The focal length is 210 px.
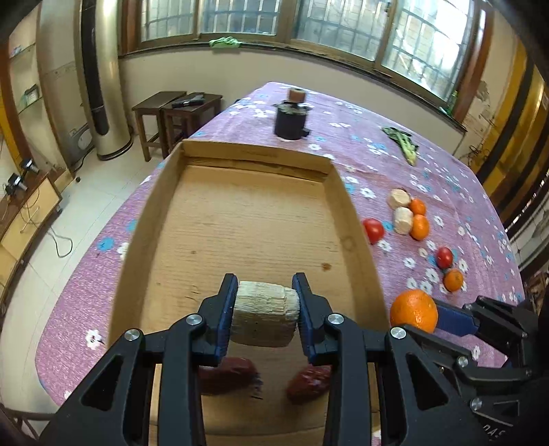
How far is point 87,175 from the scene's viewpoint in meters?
1.282

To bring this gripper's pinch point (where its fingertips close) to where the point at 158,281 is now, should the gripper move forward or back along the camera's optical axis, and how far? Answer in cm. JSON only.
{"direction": "forward", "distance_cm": 3.2}

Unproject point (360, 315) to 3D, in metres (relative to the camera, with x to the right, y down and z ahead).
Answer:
(0.091, 0.085, 0.172)

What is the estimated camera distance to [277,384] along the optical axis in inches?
5.03

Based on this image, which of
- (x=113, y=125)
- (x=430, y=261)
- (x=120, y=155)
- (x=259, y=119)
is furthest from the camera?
(x=120, y=155)

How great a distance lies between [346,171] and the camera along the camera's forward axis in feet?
1.059

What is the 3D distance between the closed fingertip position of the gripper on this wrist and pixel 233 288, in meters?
0.033

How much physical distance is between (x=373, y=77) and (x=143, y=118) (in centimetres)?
160.6

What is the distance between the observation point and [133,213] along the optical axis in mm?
209

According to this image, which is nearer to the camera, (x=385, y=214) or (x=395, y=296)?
(x=395, y=296)

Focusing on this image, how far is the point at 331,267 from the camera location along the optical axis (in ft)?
0.671

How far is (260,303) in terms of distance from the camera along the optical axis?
91mm

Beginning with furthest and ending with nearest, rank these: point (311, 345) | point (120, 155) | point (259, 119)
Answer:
1. point (120, 155)
2. point (259, 119)
3. point (311, 345)

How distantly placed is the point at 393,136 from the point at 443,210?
27.0 centimetres

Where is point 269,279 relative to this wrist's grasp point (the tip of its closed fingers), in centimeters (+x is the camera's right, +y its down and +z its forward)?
(0.5, 1.3, 5.4)

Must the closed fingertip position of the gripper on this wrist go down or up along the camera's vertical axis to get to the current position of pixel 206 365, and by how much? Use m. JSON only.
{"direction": "down", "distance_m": 0.020}

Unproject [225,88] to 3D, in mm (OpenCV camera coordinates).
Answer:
(-266, -940, 1224)

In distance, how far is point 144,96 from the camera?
4.418 ft

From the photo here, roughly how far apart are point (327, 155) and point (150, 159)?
1566mm

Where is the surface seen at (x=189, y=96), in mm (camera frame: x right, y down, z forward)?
(-504, -860, 1172)

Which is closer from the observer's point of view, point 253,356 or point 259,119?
point 253,356

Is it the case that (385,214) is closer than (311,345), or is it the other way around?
(311,345)

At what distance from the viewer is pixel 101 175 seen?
1.296 meters

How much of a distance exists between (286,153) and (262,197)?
0.220 ft

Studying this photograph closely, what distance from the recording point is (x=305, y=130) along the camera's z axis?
1.166ft

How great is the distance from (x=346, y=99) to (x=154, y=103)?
1245 millimetres

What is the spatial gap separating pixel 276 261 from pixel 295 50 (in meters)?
1.322
